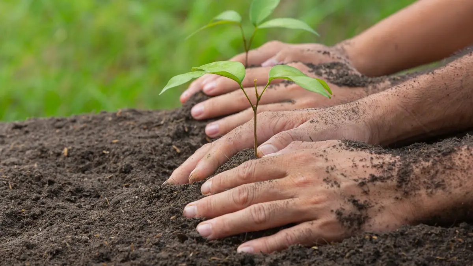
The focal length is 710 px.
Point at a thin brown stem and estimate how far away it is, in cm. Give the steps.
Position in the image: (256, 114)
Opposite edges: (256, 80), (256, 156)
Apparent span = 156 - 80 = 76 px
Actual span ≈ 6.0 cm
Distance = focal length * actual span / apparent span = 710 * 6.0 / 76 = 56.1 cm
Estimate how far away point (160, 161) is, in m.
0.696
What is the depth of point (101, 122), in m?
0.815
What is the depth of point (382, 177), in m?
0.554
